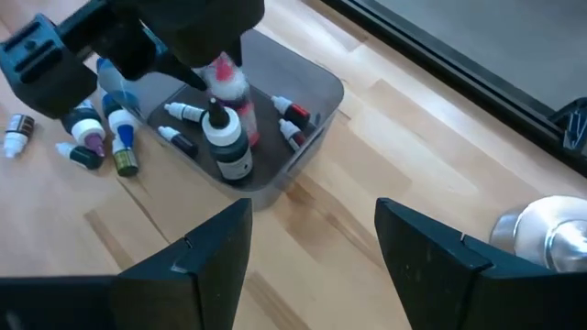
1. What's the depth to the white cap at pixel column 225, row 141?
Approx. 0.225 metres.
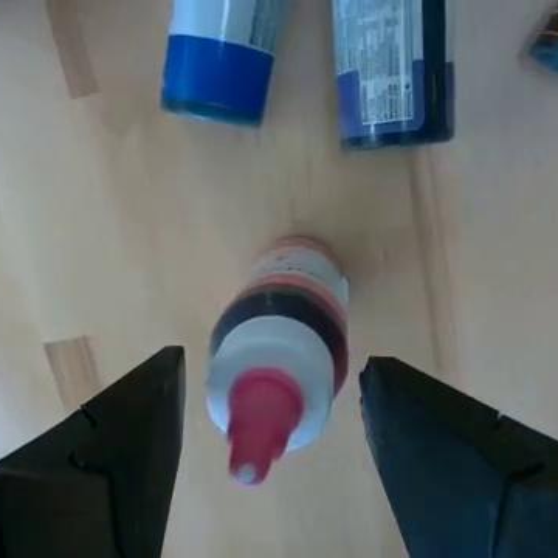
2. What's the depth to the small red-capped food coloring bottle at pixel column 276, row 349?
Approx. 0.095 metres.
